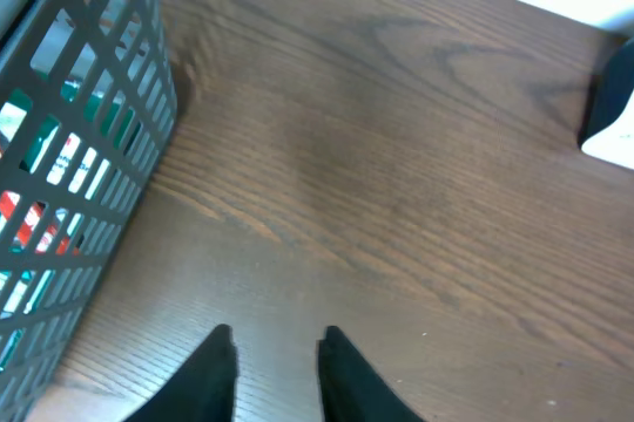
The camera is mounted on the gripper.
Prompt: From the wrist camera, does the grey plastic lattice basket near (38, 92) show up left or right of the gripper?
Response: Left.

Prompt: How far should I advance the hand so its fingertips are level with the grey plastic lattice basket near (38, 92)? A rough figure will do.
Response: That'd be 8 cm.

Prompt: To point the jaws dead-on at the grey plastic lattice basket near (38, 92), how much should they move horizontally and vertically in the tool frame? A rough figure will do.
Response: Go 9 cm left and 5 cm up.

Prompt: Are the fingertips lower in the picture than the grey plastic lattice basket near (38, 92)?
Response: Yes.

